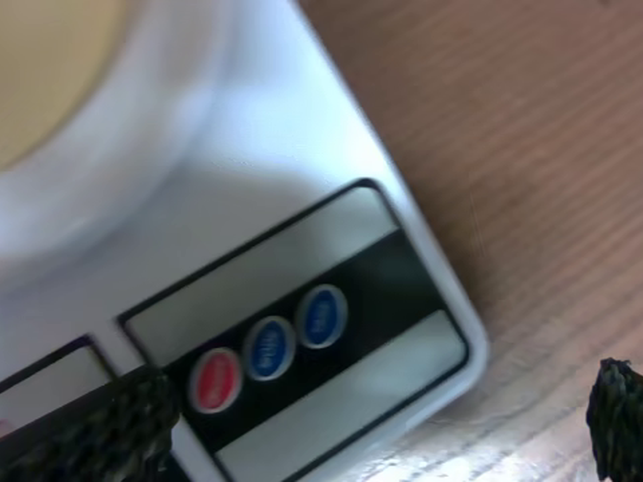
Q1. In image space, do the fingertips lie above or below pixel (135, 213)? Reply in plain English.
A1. The fingertips appear below pixel (135, 213) in the picture.

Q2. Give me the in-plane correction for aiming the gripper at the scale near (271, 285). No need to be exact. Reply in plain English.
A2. 3 cm left and 2 cm up should do it.

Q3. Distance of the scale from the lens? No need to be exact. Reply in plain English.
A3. Around 10 cm.

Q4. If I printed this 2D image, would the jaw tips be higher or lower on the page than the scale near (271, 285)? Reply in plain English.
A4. The jaw tips are lower in the 2D image.

